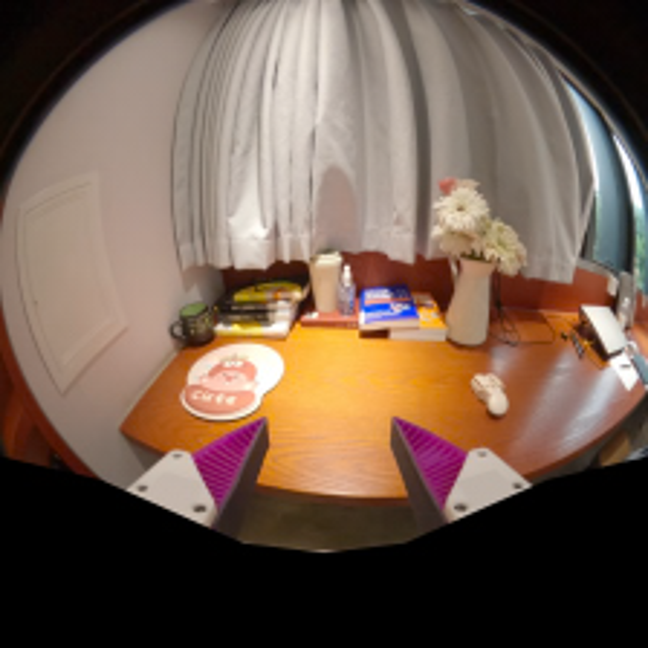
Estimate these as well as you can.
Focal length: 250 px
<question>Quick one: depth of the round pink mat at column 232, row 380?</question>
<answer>About 50 cm.</answer>
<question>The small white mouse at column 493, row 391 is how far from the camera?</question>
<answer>About 38 cm.</answer>
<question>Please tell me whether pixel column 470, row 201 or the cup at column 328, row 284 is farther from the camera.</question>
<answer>The cup at column 328, row 284.</answer>
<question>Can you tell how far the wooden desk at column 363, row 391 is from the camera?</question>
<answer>About 47 cm.</answer>
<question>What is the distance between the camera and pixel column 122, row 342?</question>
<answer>About 41 cm.</answer>
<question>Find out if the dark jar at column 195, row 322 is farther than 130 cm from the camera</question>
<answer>No.</answer>
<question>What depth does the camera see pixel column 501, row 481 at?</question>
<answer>About 6 cm.</answer>
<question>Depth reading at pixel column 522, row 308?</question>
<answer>About 70 cm.</answer>
